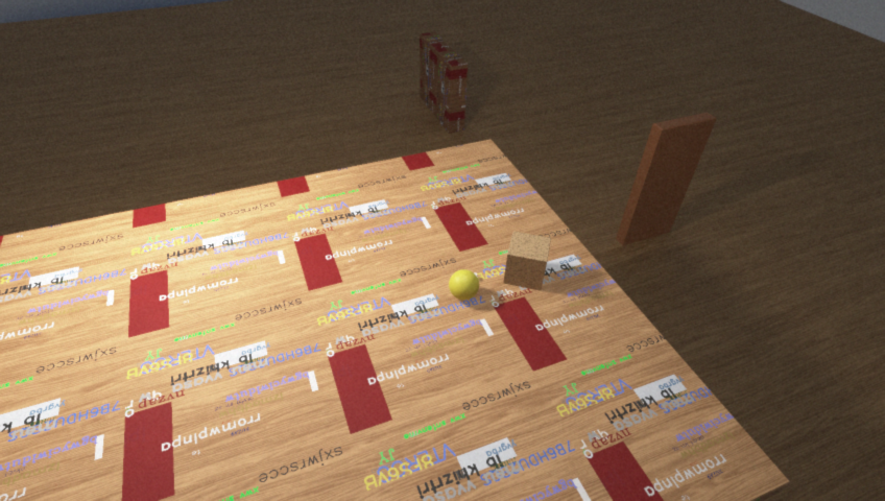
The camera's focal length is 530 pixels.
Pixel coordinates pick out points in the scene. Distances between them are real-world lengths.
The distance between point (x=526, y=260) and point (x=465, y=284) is 121 mm.
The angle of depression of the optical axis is 43 degrees.
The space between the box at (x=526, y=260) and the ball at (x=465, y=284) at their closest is 56 mm.
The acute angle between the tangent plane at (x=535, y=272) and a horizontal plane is 90 degrees.
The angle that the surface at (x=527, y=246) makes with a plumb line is 90 degrees.
